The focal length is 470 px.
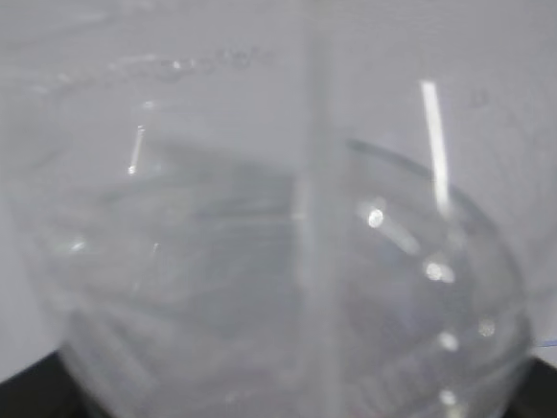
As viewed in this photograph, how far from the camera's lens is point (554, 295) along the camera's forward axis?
35.0 cm

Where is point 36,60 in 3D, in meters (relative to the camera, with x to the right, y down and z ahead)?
(-0.206, -0.127, 0.403)

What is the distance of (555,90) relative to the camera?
382mm

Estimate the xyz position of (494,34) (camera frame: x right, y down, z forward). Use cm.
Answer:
(18.3, -14.8, 39.3)

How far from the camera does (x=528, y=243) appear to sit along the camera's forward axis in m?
0.359

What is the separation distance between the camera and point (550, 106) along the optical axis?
14.94 inches

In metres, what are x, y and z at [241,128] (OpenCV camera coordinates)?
(-0.031, -0.066, 0.384)

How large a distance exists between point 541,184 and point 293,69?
217mm

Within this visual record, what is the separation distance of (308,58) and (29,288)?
11.09 inches

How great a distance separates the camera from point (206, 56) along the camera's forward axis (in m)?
0.397

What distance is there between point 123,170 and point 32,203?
75mm

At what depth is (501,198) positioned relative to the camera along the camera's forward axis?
0.366m

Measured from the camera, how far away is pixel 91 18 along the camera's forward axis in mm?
408

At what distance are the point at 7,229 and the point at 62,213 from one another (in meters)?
0.042

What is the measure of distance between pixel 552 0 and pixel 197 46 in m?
0.306

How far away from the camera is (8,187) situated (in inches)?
14.96

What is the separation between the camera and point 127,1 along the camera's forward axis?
41.0 cm

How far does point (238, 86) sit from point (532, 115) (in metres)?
0.242
